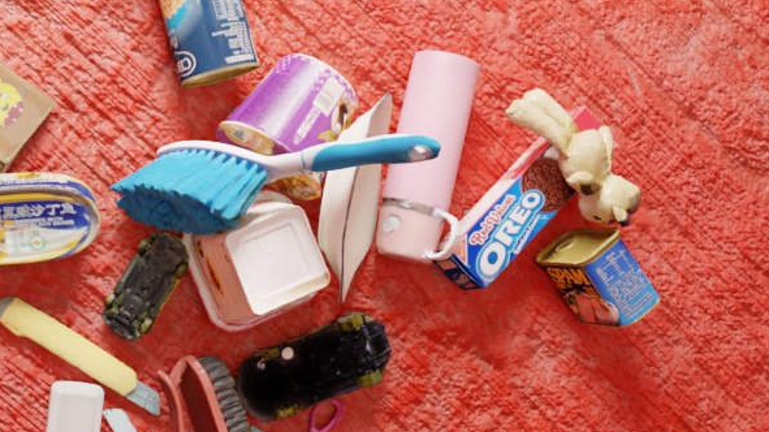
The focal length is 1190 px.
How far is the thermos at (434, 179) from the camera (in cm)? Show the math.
Edge pixels: (447, 51), (403, 258)
Physical size parallel to the image plane ≈ 20.1 cm
Size in pixels = √((447 − 403)² + (258 − 51)²) = 212 px
Depth = focal length × physical size ÷ size in pixels = 1190 × 20.1 ÷ 212 = 112.8 cm
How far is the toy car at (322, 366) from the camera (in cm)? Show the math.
Edge pixels: (240, 397), (387, 337)
Physical size parallel to the image plane ≈ 15.0 cm
Size in pixels = √((387 − 240)² + (397 − 337)²) = 159 px
Depth = focal length × physical size ÷ size in pixels = 1190 × 15.0 ÷ 159 = 112.3 cm
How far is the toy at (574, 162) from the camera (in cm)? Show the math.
Edge pixels: (526, 91), (625, 225)
Physical size parallel to the image plane ≈ 15.7 cm
Size in pixels = √((625 − 526)² + (225 − 91)²) = 167 px
Depth = focal length × physical size ÷ size in pixels = 1190 × 15.7 ÷ 167 = 111.9 cm
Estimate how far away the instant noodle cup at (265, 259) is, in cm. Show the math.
Edge pixels: (197, 287), (313, 232)
Physical size parallel to the image plane ≈ 11.6 cm
Size in pixels = √((313 − 197)² + (287 − 232)²) = 128 px
Depth = focal length × physical size ÷ size in pixels = 1190 × 11.6 ÷ 128 = 107.8 cm
